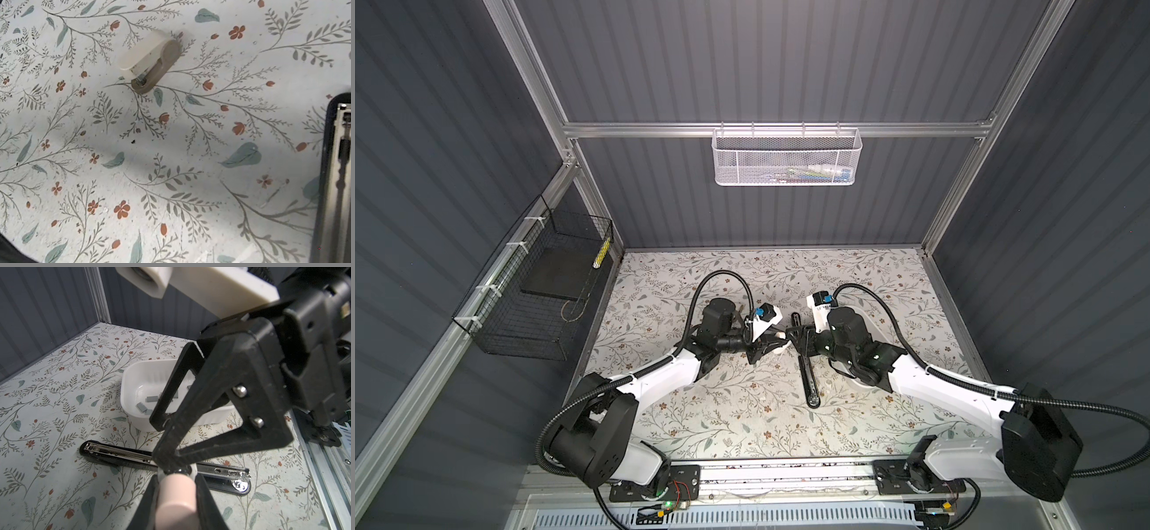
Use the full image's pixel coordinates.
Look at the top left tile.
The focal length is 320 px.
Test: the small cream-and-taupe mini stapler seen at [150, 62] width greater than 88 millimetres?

no

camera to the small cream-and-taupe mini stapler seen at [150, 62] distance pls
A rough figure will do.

about 327 millimetres

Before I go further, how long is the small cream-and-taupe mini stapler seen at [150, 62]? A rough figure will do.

about 63 millimetres

